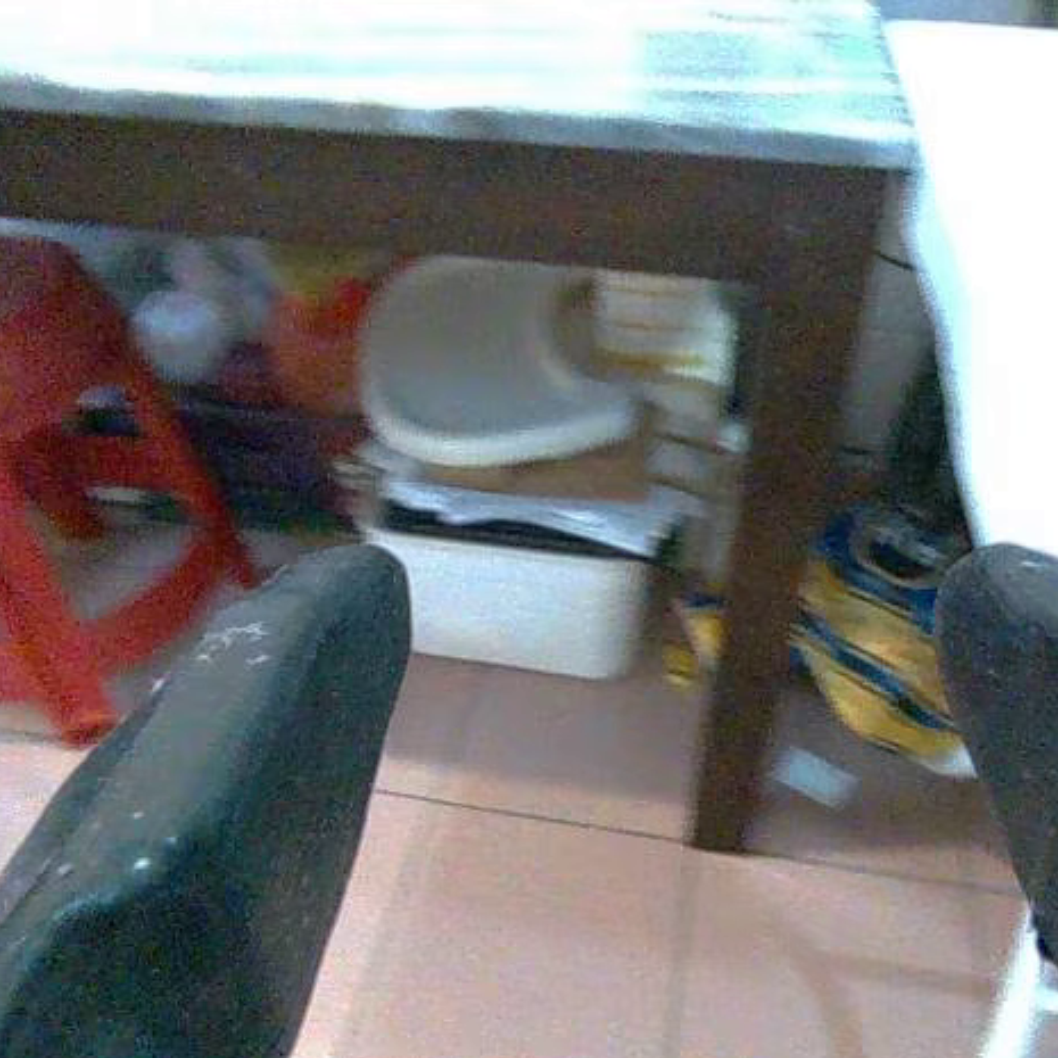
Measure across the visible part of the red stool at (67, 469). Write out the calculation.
True size ≈ 48.0 cm
Edge pixels: (67, 251), (67, 738)
Apparent size = 738 − 251 = 487 px
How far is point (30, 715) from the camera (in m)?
0.98
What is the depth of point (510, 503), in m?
0.90
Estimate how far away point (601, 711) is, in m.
1.01
